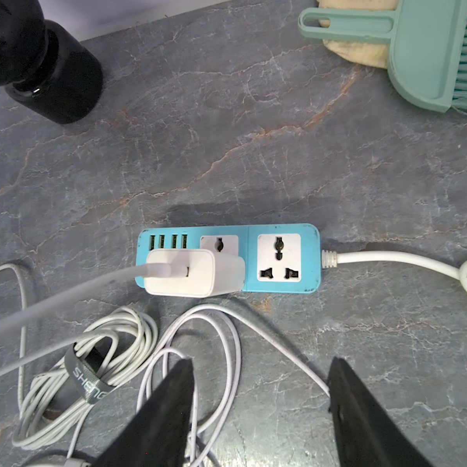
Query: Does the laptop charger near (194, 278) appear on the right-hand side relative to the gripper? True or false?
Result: false
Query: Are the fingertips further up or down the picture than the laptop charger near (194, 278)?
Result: down
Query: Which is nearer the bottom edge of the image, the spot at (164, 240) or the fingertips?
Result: the fingertips
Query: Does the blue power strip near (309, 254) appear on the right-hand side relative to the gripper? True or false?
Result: true
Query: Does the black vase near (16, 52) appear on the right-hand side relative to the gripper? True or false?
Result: false
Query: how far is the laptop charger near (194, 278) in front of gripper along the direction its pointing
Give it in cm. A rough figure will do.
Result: 6 cm
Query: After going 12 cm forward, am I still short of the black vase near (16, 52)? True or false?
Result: true
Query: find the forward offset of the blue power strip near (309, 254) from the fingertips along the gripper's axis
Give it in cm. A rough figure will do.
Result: 10 cm
